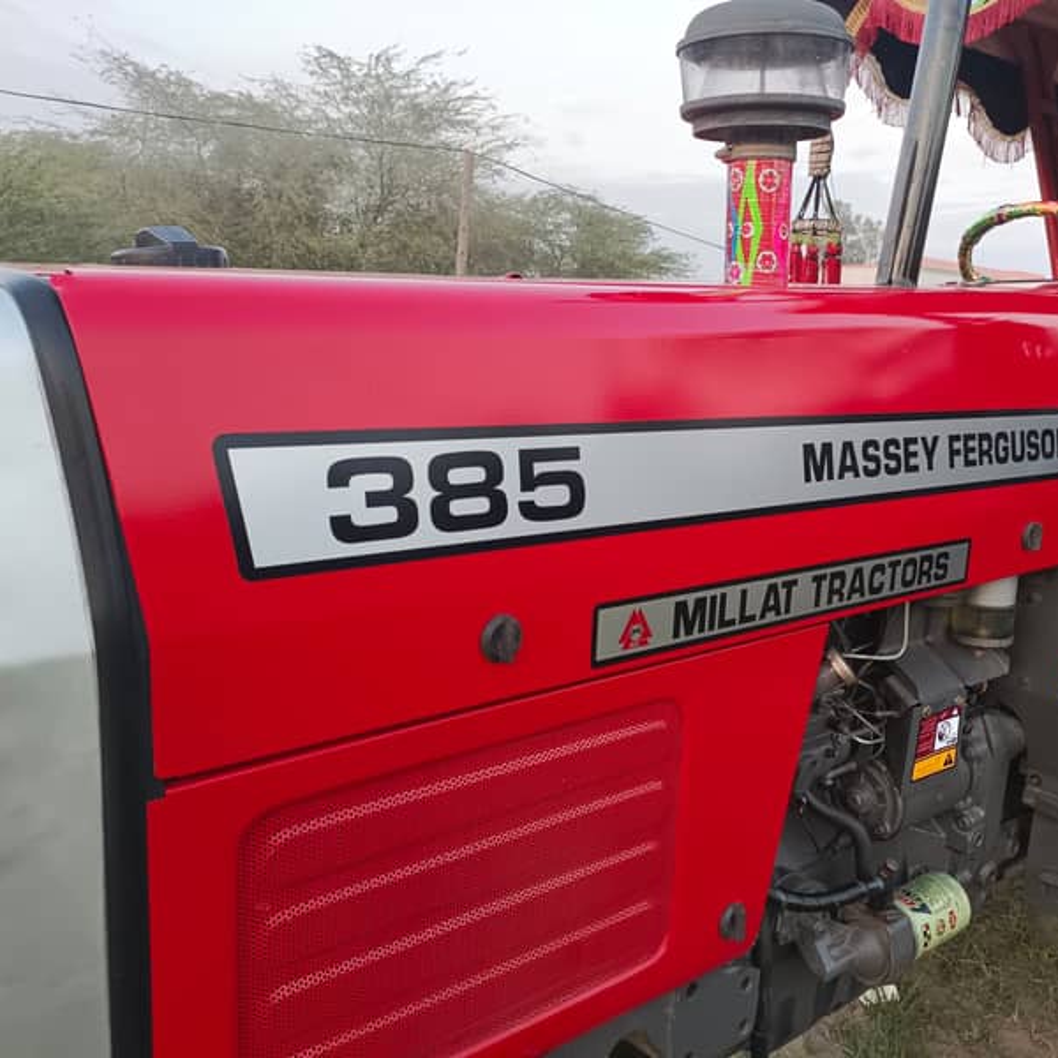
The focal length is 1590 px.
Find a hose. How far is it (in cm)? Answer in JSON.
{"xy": [826, 896], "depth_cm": 195.4}
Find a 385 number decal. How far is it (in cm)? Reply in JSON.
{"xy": [454, 492], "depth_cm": 149.0}
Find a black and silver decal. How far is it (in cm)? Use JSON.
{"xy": [598, 478], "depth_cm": 158.3}
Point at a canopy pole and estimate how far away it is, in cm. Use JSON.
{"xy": [1048, 147], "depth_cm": 365.1}
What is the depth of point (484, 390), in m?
1.51
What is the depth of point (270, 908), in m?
1.47
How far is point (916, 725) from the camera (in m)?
2.02
